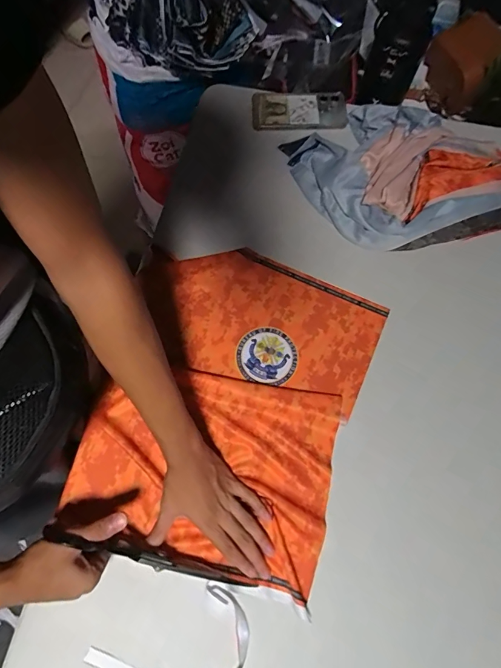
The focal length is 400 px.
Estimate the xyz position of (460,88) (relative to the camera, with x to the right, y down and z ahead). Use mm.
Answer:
(417, -491, 801)

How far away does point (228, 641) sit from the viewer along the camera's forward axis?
461 millimetres

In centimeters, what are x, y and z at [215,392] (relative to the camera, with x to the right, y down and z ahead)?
(-4.9, 8.0, 54.7)

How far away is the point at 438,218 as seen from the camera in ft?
2.026

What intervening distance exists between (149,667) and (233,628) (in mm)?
100

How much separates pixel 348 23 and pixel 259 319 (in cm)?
59.8

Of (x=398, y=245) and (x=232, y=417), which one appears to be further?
(x=398, y=245)

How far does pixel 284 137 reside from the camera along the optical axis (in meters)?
0.703

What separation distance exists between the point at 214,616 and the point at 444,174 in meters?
0.678

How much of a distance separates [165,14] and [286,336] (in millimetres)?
622

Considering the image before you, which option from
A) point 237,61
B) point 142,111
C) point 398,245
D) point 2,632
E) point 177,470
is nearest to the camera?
point 177,470

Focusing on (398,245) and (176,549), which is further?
(398,245)

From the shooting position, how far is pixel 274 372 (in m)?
0.570

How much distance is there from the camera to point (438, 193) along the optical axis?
2.032ft

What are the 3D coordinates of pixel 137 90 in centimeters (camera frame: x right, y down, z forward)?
(-25.5, -54.7, 85.8)

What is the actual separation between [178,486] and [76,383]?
0.170 meters

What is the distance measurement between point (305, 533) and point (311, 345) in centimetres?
24.2

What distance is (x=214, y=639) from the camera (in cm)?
46.2

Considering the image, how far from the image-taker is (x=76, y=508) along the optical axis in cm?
49.8

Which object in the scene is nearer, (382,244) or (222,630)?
(222,630)

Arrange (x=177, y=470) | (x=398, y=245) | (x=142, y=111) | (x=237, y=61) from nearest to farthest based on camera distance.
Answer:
(x=177, y=470)
(x=398, y=245)
(x=237, y=61)
(x=142, y=111)

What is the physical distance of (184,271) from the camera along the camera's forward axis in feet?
1.966

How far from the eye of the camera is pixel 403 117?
2.204ft
